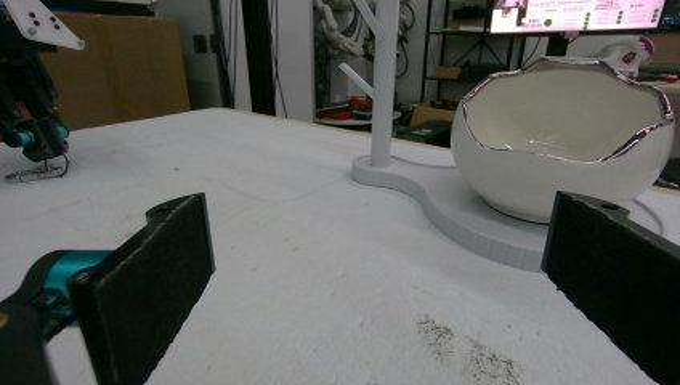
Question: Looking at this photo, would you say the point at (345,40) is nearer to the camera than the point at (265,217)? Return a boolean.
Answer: False

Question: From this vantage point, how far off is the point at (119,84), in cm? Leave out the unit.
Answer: 176.9

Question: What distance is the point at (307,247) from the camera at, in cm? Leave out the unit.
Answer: 24.4

